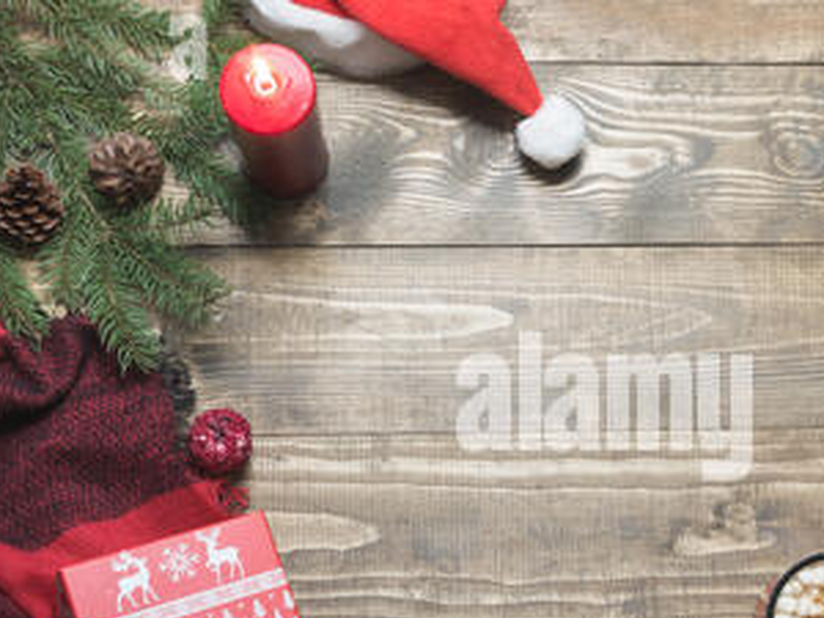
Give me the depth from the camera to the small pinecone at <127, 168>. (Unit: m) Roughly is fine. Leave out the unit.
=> 1.01
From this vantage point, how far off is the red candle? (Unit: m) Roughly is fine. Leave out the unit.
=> 0.97
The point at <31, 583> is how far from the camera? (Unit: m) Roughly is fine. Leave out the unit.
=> 0.99
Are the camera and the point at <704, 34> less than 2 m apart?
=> Yes.
